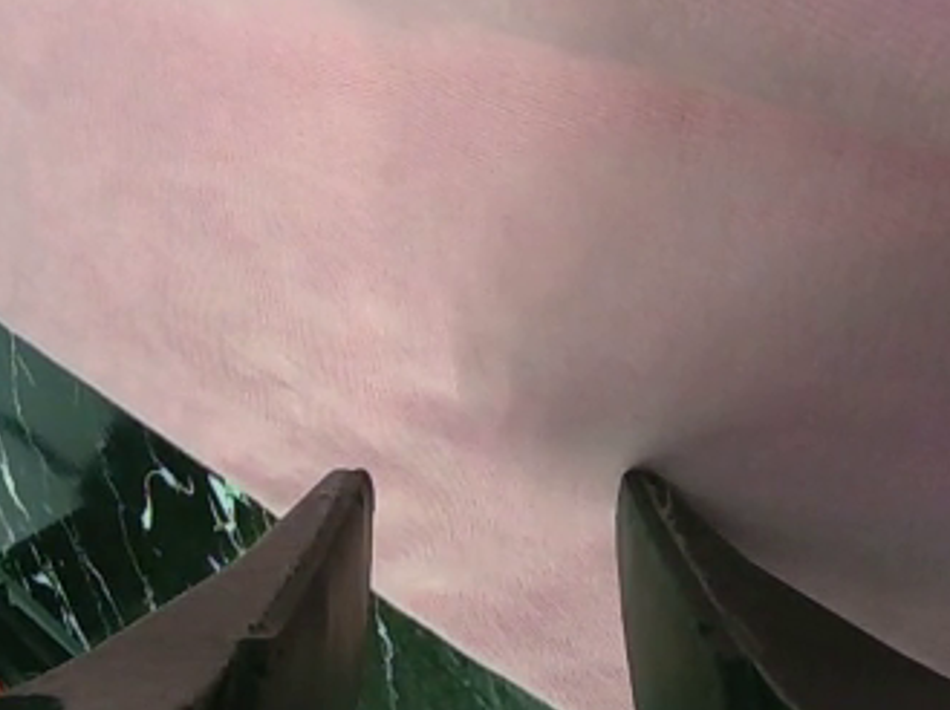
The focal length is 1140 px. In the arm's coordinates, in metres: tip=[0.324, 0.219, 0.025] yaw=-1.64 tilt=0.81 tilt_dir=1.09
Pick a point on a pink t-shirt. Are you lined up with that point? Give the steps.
Pink t-shirt: at (581, 76)
Going straight down, the gripper lands at: (553, 452)
Gap right in the image: about 0.003 m
Gap up in the image: about 0.054 m
Image right, in the arm's axes = (cos(yaw), sin(yaw)) = (cos(-1.64), sin(-1.64)) = (-0.069, -0.998)
Image up, in the arm's axes = (-sin(yaw), cos(yaw)) = (0.998, -0.069)
Move = gap right * image right + gap up * image up = 0.003 * (-0.069, -0.998) + 0.054 * (0.998, -0.069) = (0.054, -0.007) m
Target = tip + move = (0.324, 0.219) + (0.054, -0.007) = (0.378, 0.212) m
Distance to move = sqrt(0.054^2 + (-0.007)^2) = 0.054 m
Lined up (within 0.02 m)? 0.054 >= 0.02, so no
